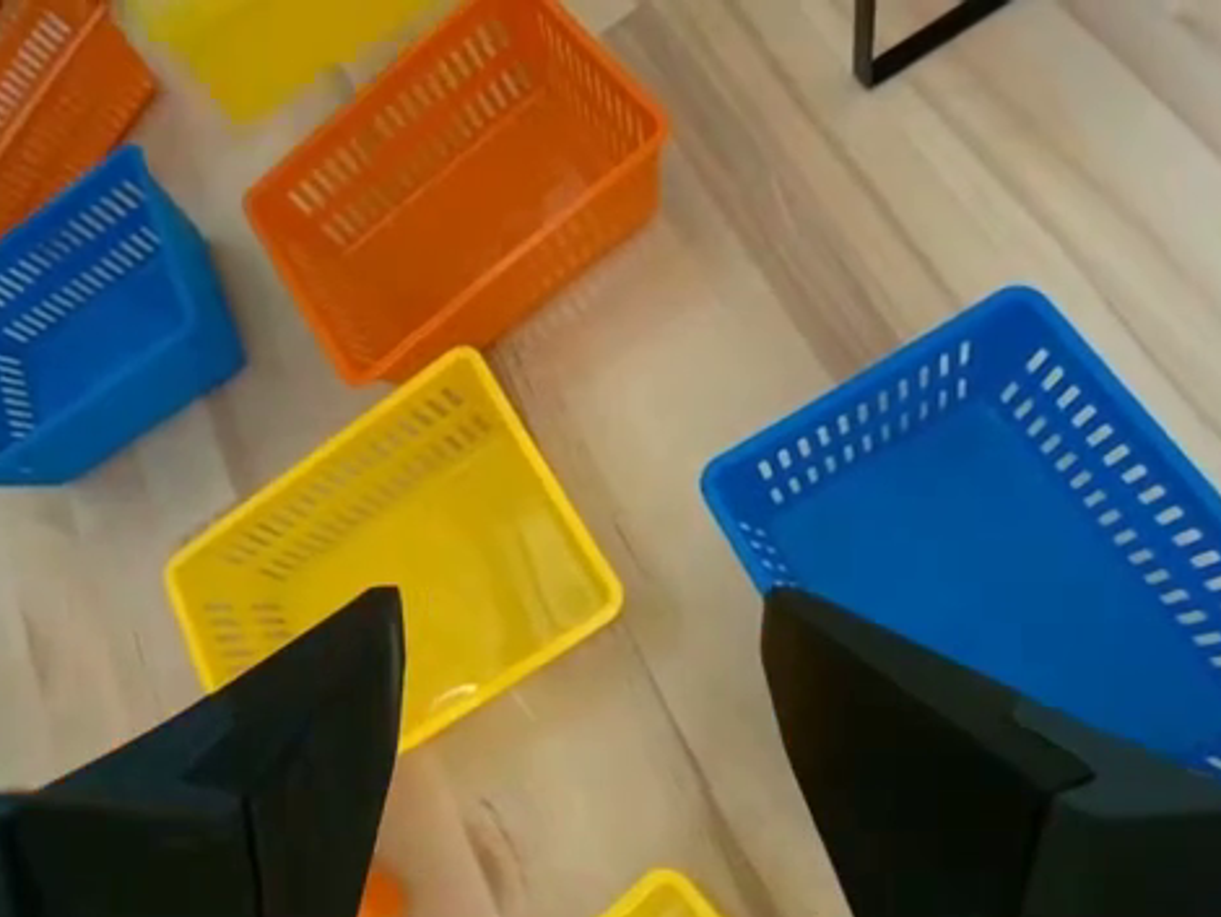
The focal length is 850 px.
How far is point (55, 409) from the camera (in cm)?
45.3
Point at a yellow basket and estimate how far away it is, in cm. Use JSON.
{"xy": [422, 507], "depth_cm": 35.8}
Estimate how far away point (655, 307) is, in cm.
34.6
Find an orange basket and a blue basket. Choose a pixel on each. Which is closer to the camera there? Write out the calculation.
Orange basket: pixel (474, 180), depth ≈ 39.1 cm
Blue basket: pixel (74, 333), depth ≈ 45.8 cm
Depths: 39.1 < 45.8
Answer: orange basket
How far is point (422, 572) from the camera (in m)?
0.353
